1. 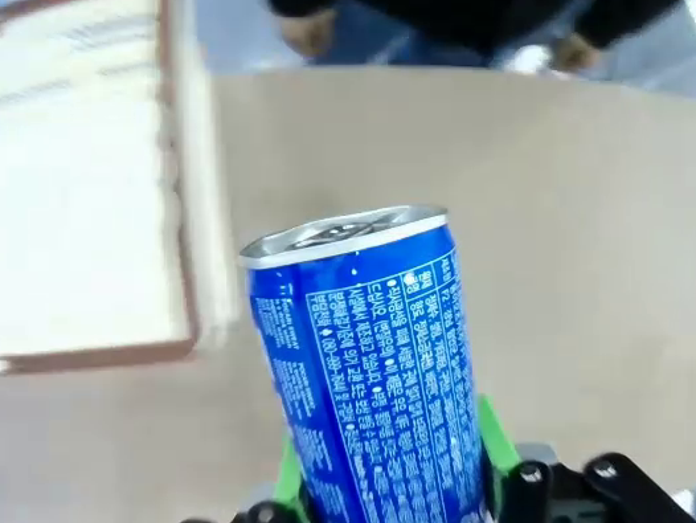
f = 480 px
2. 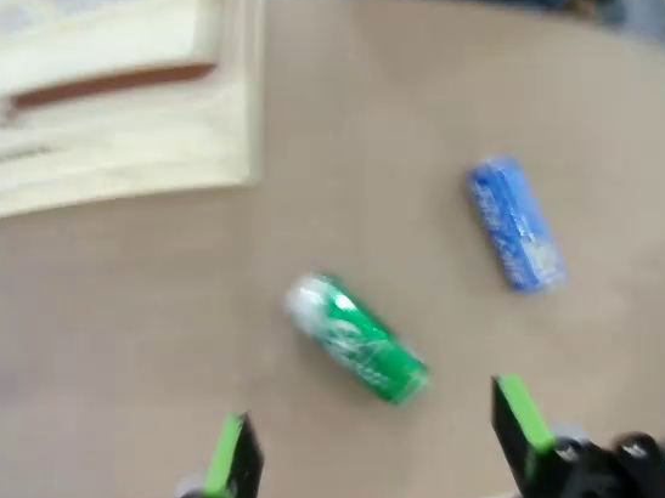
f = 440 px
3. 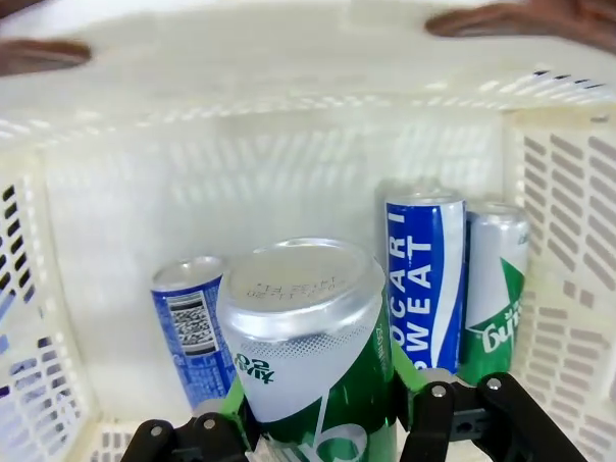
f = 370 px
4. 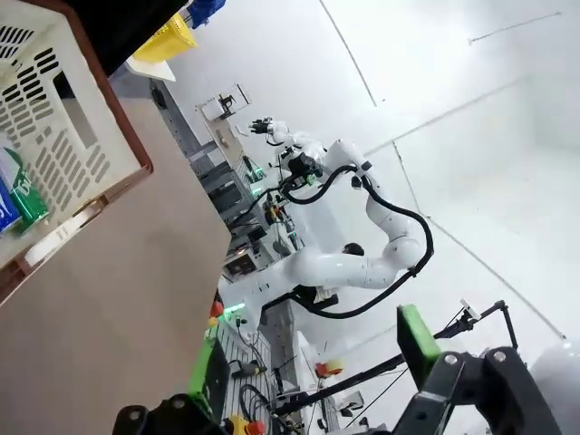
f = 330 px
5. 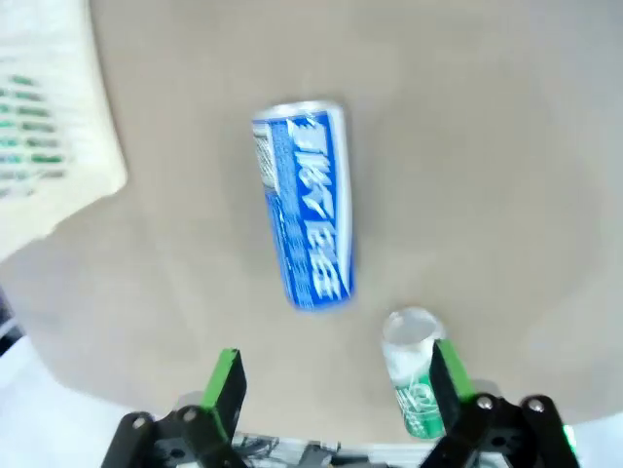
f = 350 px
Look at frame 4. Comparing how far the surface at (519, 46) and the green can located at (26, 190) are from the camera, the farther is the surface at (519, 46).
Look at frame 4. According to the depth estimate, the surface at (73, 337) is 34.0 cm from the camera.
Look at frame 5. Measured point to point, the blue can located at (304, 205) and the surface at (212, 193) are 9.7 cm apart.
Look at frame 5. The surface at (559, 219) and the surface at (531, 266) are 4.0 cm apart.
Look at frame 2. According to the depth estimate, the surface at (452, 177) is 44.7 cm from the camera.
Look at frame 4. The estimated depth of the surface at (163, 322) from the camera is 56.9 cm.
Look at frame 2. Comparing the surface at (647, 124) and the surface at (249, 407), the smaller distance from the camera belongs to the surface at (249, 407).
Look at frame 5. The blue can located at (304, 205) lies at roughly 19.3 cm from the camera.
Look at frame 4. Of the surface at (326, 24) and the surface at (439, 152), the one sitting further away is the surface at (439, 152).
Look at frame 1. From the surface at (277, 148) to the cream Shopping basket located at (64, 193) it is 23.7 cm.
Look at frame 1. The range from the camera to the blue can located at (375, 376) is 9.5 cm.
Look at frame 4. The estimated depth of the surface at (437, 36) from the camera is 359.2 cm.
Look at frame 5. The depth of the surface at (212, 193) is 25.9 cm.
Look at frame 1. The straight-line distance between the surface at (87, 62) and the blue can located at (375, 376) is 29.9 cm.
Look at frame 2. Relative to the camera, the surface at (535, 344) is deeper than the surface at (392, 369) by 8.6 cm.
